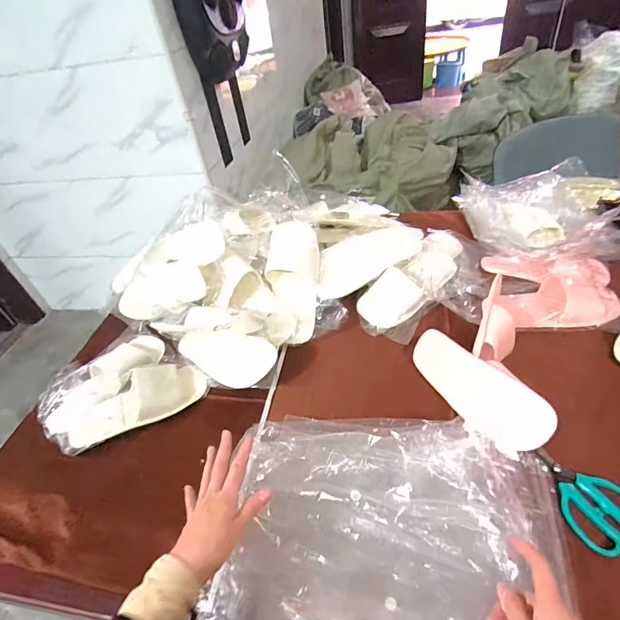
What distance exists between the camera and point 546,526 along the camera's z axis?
466 mm

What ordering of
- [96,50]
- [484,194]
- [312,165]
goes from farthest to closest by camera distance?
[312,165] → [96,50] → [484,194]

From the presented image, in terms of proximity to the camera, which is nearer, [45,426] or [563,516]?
[563,516]

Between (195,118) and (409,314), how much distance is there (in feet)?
3.788

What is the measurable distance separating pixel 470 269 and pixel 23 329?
2.384 meters

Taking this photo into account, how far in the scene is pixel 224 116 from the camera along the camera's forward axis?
1608mm

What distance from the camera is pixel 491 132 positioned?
200.2 cm

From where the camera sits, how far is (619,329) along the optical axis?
0.671 metres

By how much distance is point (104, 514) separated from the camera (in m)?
0.566

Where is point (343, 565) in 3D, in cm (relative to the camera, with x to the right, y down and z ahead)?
(4.0, 30.7, 45.3)

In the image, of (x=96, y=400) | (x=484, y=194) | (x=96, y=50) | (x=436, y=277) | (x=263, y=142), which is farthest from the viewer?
(x=263, y=142)

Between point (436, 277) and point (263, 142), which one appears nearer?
point (436, 277)

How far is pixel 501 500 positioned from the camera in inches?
18.75

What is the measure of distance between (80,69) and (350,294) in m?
1.398

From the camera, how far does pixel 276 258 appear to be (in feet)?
2.632

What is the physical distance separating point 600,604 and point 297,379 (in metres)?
0.486

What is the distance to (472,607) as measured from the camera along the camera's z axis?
405 millimetres

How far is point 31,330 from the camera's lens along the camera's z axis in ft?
6.930

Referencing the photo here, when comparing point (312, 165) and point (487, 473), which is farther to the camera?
point (312, 165)

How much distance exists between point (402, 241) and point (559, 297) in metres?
0.320

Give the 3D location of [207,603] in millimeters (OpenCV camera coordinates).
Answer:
(-124, 356, 460)

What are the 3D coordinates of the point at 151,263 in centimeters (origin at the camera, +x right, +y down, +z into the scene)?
(-33.6, -9.8, 80.2)

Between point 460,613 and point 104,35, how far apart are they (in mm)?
1933
